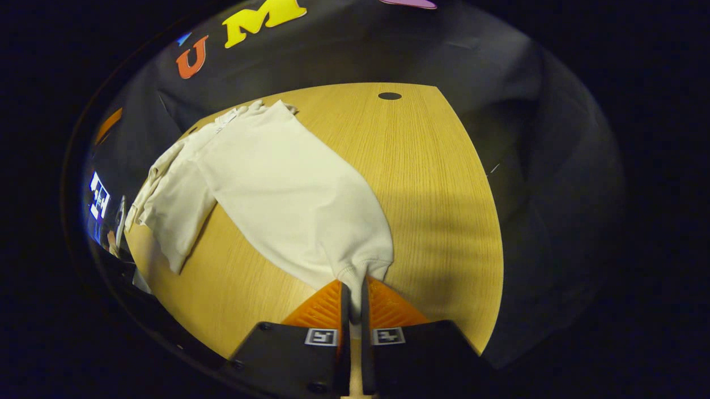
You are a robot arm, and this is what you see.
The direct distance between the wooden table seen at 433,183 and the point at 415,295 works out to 15.2 centimetres.
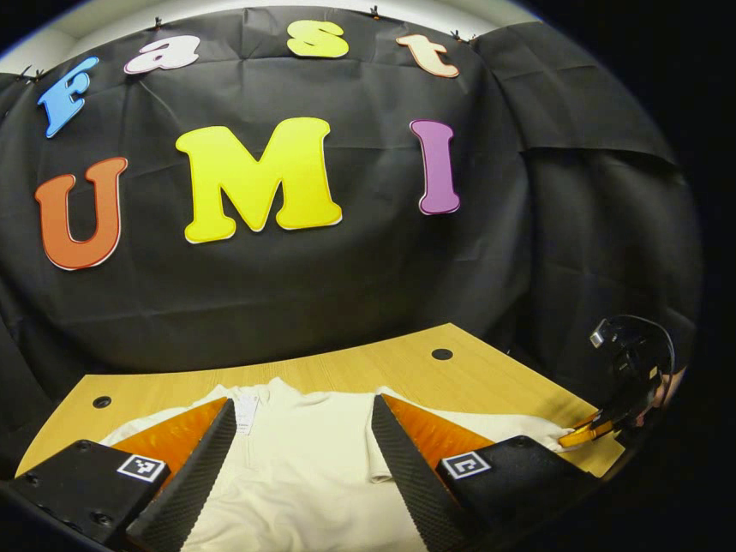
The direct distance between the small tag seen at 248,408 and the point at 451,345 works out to 50.5 centimetres.
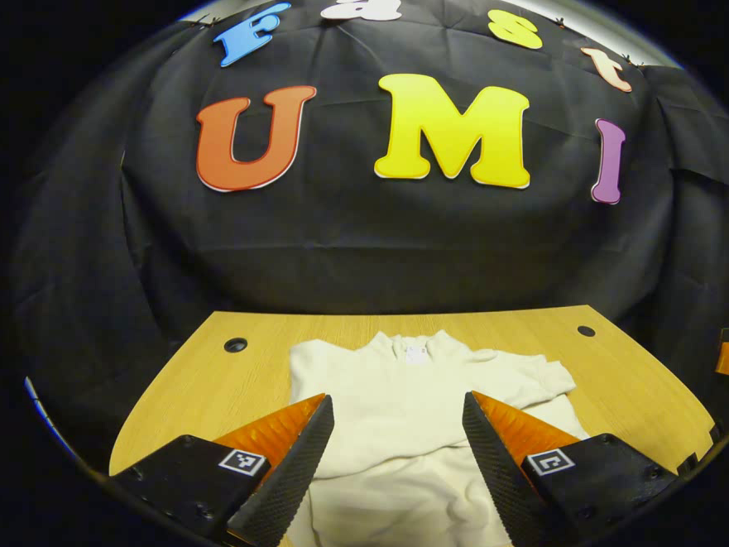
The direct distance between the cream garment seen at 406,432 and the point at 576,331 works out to 50.4 centimetres.
